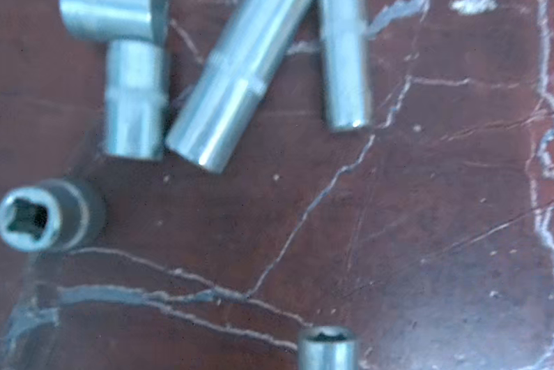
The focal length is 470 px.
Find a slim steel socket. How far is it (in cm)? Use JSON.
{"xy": [249, 52], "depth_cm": 10.7}
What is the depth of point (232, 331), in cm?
12.4
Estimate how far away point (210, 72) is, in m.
0.107
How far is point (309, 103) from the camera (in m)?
0.121
